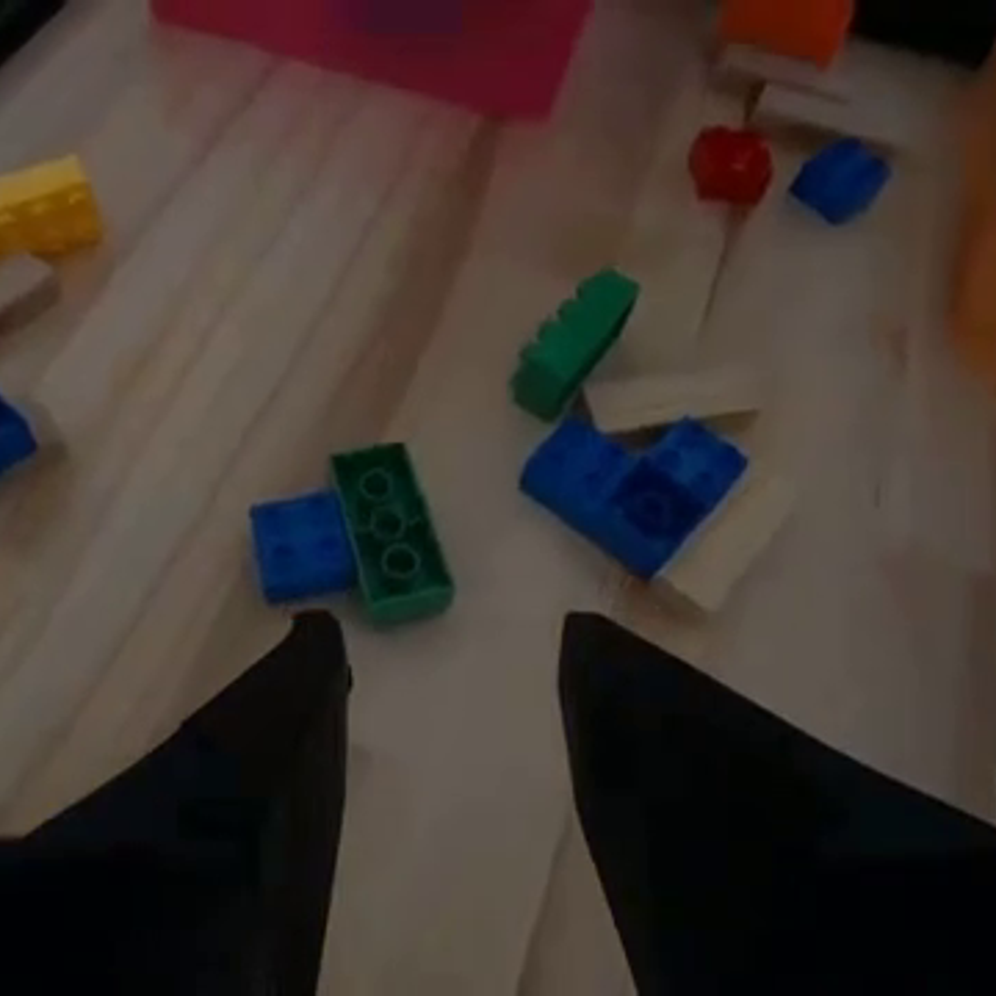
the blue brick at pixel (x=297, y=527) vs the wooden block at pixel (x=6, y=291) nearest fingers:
the blue brick
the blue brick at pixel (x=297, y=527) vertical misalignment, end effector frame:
down 62 millimeters
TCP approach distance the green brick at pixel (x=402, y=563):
198 millimeters
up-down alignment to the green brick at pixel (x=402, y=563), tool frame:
down 73 millimeters
